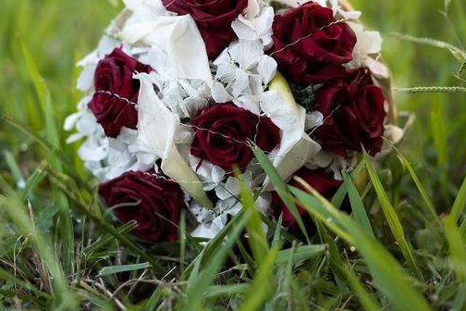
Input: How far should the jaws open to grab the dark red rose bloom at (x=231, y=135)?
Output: My estimate is 2.3 inches.
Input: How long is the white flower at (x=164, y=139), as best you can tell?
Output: Somewhere around 4.0 inches.
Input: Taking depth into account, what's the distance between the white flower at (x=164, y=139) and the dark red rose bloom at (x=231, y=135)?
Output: That's roughly 1.9 inches.
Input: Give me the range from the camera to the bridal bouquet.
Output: Depth: 27.1 inches.
